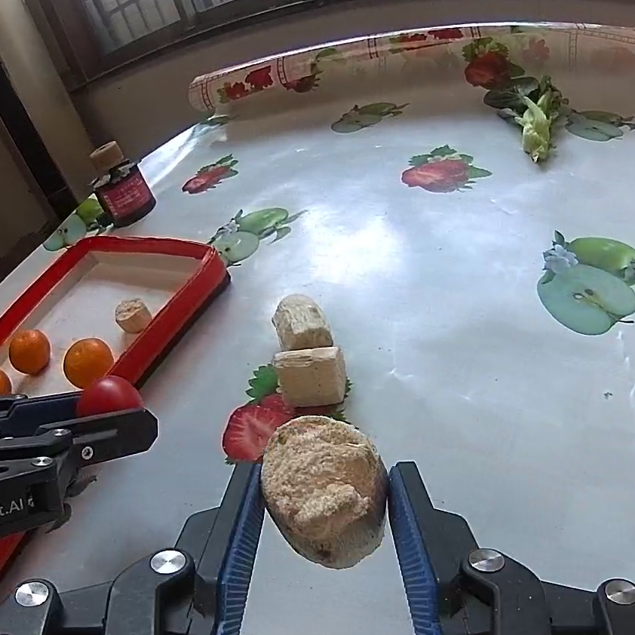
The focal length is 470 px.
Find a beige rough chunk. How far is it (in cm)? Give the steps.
Position in the image: (320, 473)
Endpoints: (318, 563), (329, 418)
Size in pixels = sqrt((329 - 318)^2 + (563 - 418)^2) = 145 px
Physical size: about 3.7 cm
Depth = focal length * physical size / size in pixels = 470 * 3.7 / 145 = 12.0 cm
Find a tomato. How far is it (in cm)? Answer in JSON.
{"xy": [107, 394], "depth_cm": 18.4}
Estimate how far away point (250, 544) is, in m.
0.098
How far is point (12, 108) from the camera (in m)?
1.390
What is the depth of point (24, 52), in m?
1.308
